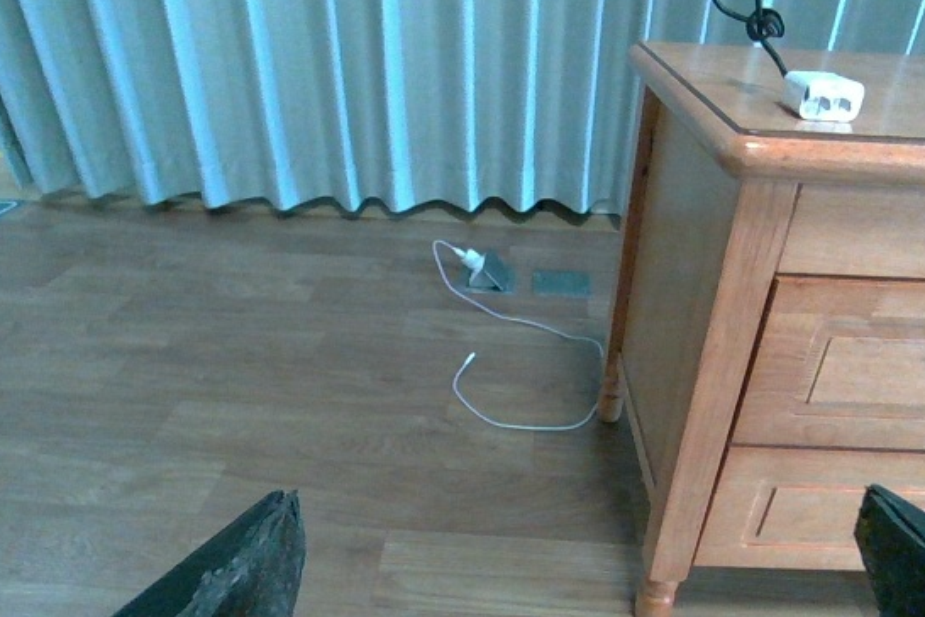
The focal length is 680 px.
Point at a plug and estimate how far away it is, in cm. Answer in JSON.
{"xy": [817, 95], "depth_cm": 42.6}
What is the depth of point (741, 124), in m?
0.417
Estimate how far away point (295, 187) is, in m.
1.654
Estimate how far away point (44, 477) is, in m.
0.885
